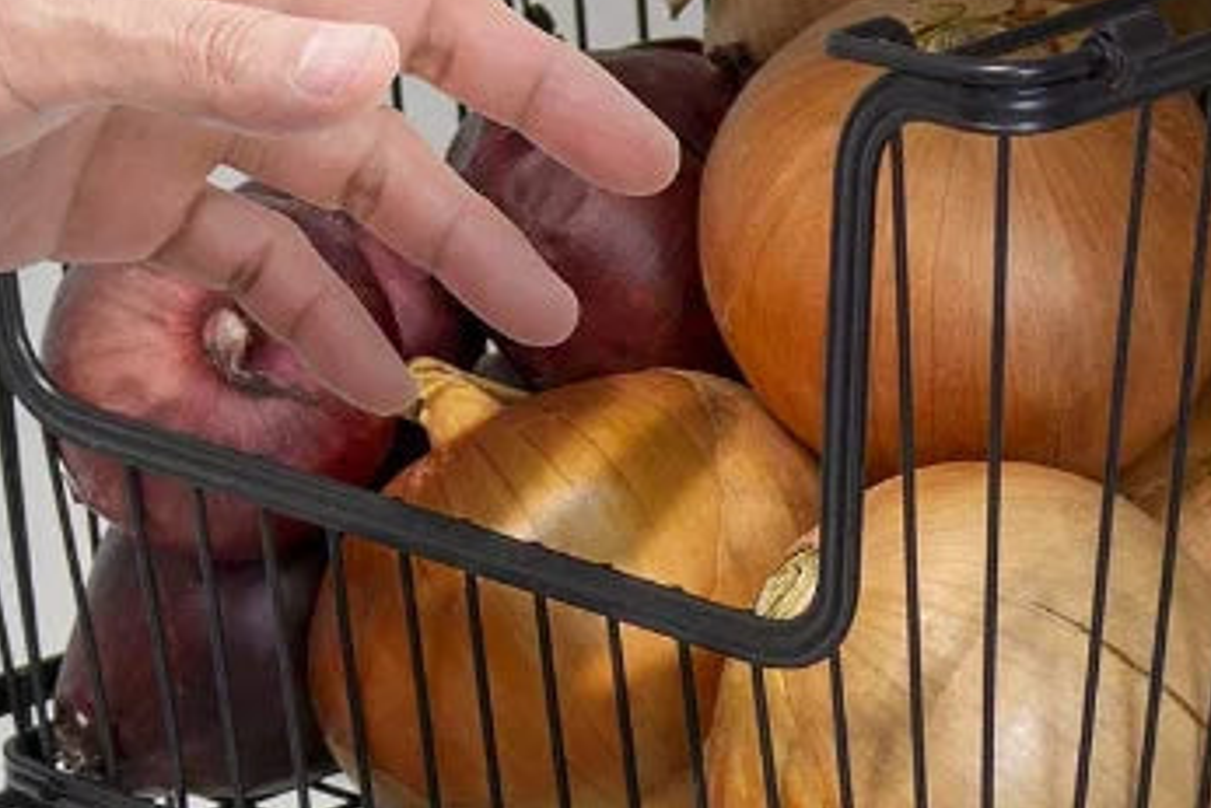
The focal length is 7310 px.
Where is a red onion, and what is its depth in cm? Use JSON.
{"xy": [229, 383], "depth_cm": 124.7}
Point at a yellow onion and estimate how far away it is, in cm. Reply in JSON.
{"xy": [999, 764], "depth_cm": 114.4}
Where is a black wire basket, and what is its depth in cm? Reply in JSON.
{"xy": [964, 606], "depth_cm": 114.5}
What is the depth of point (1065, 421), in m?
1.173
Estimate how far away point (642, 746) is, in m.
1.215
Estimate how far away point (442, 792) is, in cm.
123.8
